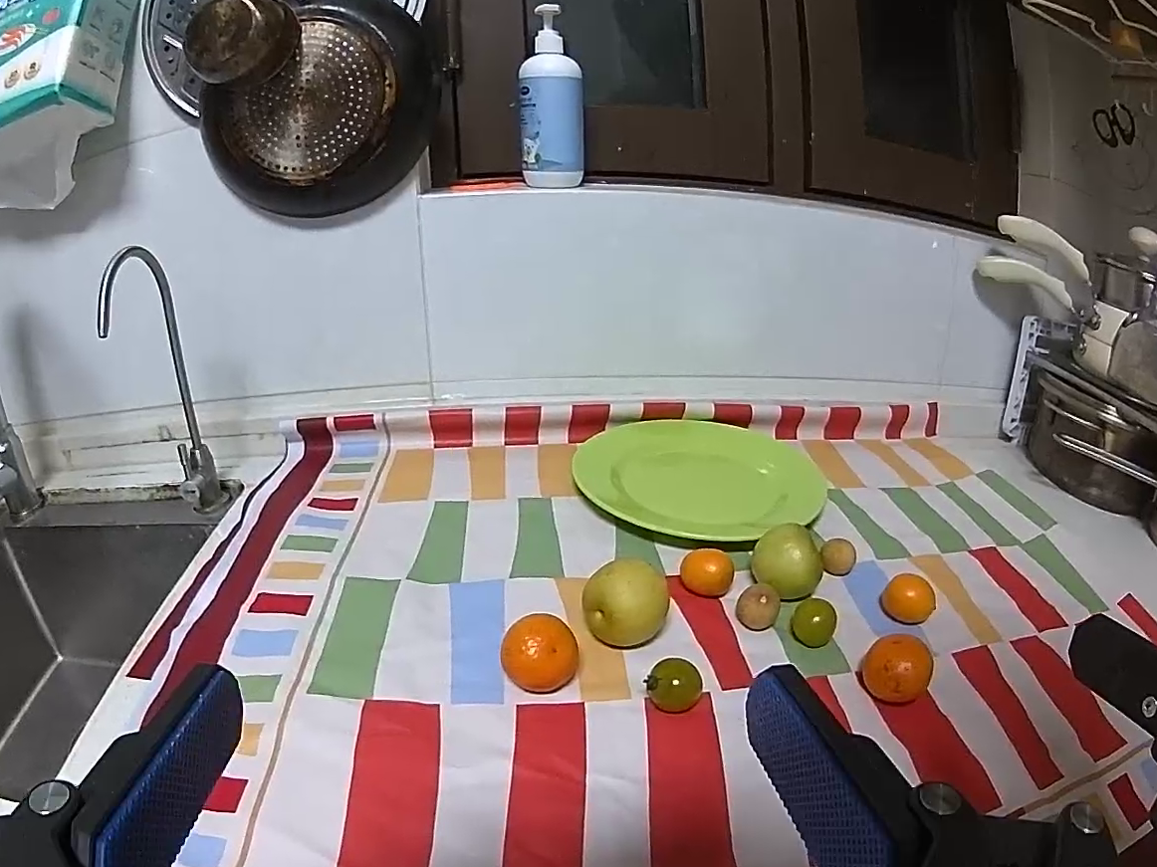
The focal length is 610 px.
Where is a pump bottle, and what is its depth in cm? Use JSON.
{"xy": [552, 108], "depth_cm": 47.3}
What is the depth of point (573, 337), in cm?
57.3
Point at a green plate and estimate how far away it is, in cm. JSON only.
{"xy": [701, 479], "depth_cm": 50.9}
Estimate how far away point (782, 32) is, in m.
0.462
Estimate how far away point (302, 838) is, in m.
0.232
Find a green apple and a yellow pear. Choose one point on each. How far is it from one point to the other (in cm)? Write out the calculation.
Green apple: pixel (788, 561), depth ≈ 34.7 cm
Yellow pear: pixel (626, 603), depth ≈ 32.2 cm
Difference in the image plane ≈ 11.2 cm
Depth difference = 34.7 − 32.2 = 2.5 cm
Distance = √(difference in the image plane² + depth difference²) = √(11.2² + 2.5²) = 11.5 cm
